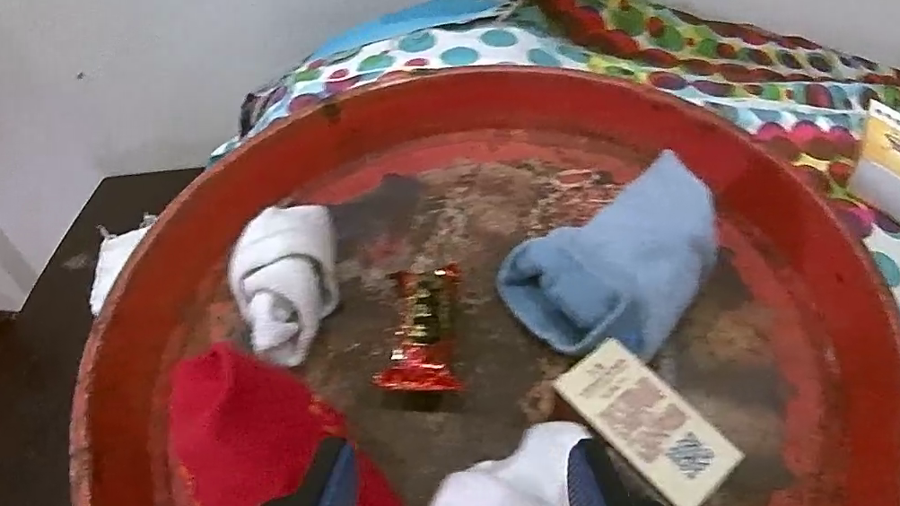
Prompt: If the light blue sock at pixel 622,275 were packed so it is in the same image column as the small red-gold packet at pixel 423,348, would that mean pushing it right? Format: JSON
Response: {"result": "no"}

Prompt: If the image were rotated 180 degrees in its own plane, which side of the red sock at pixel 248,425 would the small red-gold packet at pixel 423,348 be on, left or right? Format: JSON
Response: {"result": "left"}

Prompt: Suppose a coordinate system puts the light blue sock at pixel 622,275 at a higher x than the red sock at pixel 248,425. Toward which image side, right or left, does x increase? Format: JSON
Response: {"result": "right"}

Prompt: If a banner gradually covered the image from the bottom up, which of the red sock at pixel 248,425 or the light blue sock at pixel 622,275 would be hidden first? Format: JSON
Response: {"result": "the red sock"}

